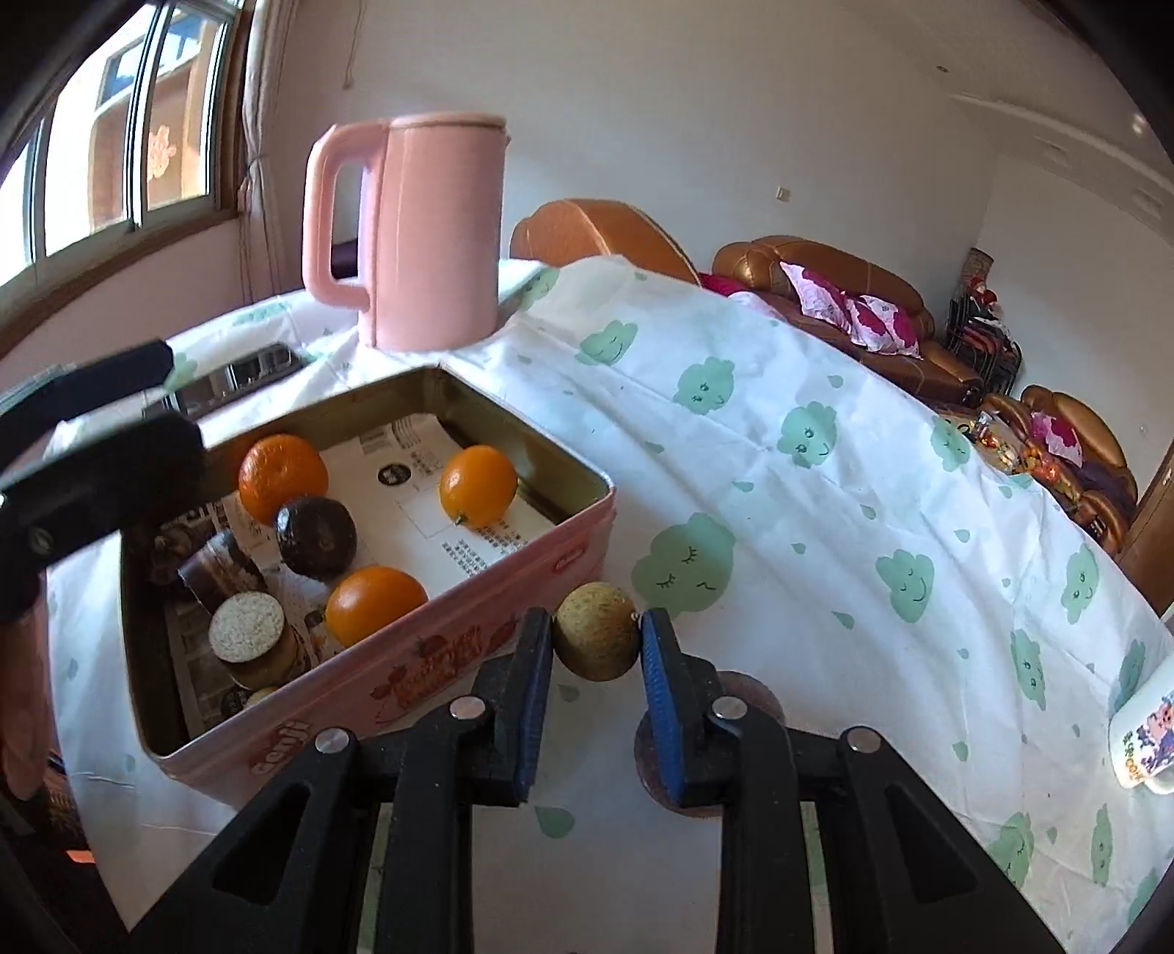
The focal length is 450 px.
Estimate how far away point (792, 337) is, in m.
0.338
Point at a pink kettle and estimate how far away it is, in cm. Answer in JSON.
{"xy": [434, 170], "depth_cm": 26.4}
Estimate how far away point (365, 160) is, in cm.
24.3
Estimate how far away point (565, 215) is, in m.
1.242
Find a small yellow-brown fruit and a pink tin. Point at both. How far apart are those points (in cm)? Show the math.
Small yellow-brown fruit: at (596, 641), depth ≈ 11.2 cm
Pink tin: at (385, 677), depth ≈ 12.1 cm
Offset across the image ≈ 6.7 cm
Depth offset = 12.1 − 11.2 = 0.9 cm
Total distance = √(offset across the image² + depth offset²) = √(6.7² + 0.9²) = 6.8 cm
